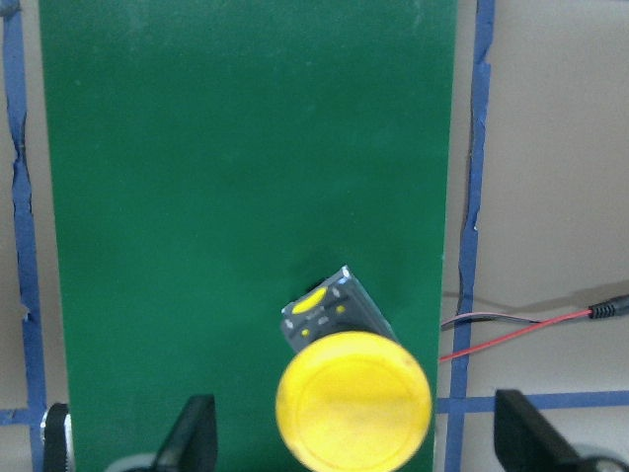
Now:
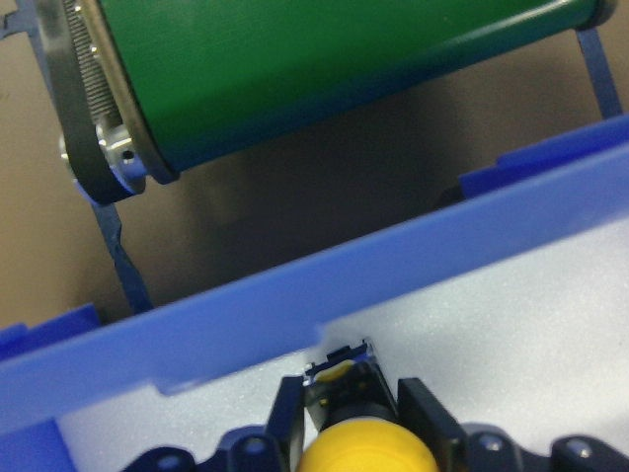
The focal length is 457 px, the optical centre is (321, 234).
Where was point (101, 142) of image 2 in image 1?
out of view
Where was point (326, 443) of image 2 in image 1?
moved
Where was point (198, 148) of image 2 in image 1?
out of view
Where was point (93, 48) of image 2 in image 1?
out of view
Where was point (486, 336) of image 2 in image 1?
out of view
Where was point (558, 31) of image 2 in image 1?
out of view
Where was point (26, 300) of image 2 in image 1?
out of view
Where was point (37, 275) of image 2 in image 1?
out of view
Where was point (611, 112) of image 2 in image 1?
out of view
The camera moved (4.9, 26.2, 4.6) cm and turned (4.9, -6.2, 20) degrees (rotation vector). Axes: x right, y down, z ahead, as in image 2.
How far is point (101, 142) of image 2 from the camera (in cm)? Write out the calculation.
Same point in image 1: out of view, so can't triangulate
Depth ≈ 14.2 cm
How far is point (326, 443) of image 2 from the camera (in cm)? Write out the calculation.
Same point in image 1: it moved, so can't triangulate
Depth ≈ 11.1 cm
